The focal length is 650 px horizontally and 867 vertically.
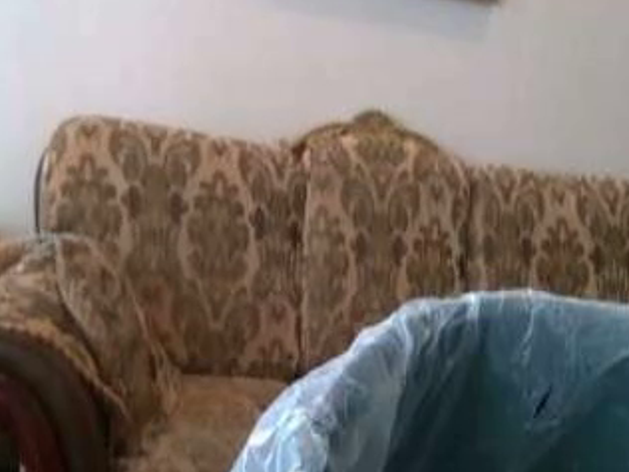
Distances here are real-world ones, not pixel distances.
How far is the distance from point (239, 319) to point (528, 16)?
1.351m

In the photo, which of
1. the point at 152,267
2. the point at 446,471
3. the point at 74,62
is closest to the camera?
the point at 446,471

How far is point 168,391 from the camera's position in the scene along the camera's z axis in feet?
5.074

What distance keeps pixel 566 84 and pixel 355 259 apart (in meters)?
1.041

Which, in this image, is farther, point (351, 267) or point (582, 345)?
point (351, 267)

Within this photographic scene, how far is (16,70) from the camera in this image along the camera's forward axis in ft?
6.454

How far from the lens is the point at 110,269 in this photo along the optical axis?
1365 millimetres

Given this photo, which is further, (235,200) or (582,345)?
(235,200)

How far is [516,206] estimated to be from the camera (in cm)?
216.0

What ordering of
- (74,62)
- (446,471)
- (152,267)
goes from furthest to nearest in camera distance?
(74,62)
(152,267)
(446,471)

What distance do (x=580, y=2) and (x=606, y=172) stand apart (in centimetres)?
47.4

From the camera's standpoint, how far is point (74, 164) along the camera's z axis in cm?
175.7

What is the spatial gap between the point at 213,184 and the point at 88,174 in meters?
0.354

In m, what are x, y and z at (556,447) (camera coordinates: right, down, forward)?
(0.110, 0.073, 0.302)

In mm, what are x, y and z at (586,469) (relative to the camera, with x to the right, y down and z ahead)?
(124, 80, 302)

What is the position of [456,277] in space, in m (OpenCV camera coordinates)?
(0.421, 0.096, 1.998)

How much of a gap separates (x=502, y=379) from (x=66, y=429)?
1113mm

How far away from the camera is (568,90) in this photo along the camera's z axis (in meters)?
2.495

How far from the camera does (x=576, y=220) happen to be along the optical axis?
2.197m

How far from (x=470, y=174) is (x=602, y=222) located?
1.479 feet

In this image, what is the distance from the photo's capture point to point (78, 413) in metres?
1.234

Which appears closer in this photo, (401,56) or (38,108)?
(38,108)

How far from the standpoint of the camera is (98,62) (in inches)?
80.15
